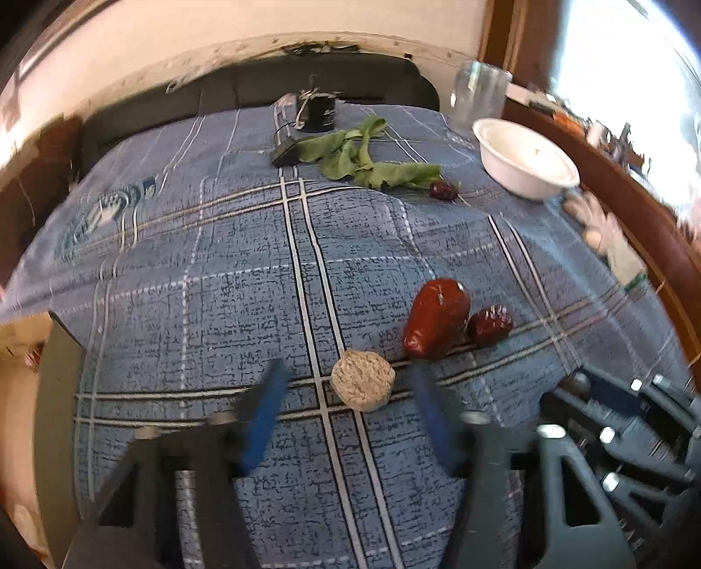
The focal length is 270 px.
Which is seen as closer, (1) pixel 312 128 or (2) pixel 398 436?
(2) pixel 398 436

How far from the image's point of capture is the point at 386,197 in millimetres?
192

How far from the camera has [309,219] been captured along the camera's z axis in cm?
18.7

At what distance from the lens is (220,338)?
0.425ft

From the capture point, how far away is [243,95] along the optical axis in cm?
81.9

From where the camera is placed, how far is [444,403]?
3.23 inches

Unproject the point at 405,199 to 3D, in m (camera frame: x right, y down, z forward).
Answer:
(0.047, -0.081, 0.215)

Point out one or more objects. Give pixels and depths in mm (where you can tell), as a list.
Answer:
- large red date (435, 317): 121 mm
- pale round chunk (362, 385): 107 mm
- cardboard box (17, 371)

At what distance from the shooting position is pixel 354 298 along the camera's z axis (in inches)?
5.90

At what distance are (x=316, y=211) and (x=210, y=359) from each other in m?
0.126

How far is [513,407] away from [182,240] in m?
0.240

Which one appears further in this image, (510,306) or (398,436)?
(510,306)

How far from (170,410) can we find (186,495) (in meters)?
0.043

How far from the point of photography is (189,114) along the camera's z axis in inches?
31.76

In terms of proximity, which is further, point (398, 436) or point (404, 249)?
point (404, 249)

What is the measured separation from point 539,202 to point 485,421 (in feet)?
0.980

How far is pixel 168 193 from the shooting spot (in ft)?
0.698

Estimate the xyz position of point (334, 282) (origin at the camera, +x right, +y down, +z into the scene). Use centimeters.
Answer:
(-0.9, -0.7, 15.5)
